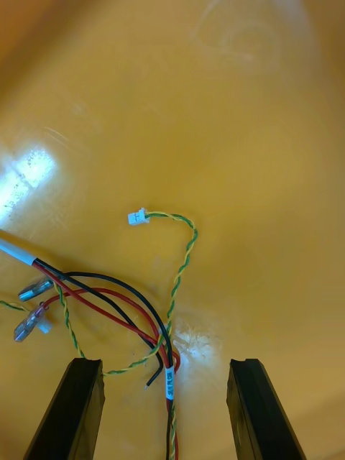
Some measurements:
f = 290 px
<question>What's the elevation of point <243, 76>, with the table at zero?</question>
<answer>0.000 m.</answer>
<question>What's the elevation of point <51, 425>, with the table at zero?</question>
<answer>0.067 m.</answer>
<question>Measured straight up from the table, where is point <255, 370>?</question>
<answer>0.045 m.</answer>
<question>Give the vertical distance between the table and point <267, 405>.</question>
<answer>0.059 m.</answer>
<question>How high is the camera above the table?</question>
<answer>0.118 m.</answer>
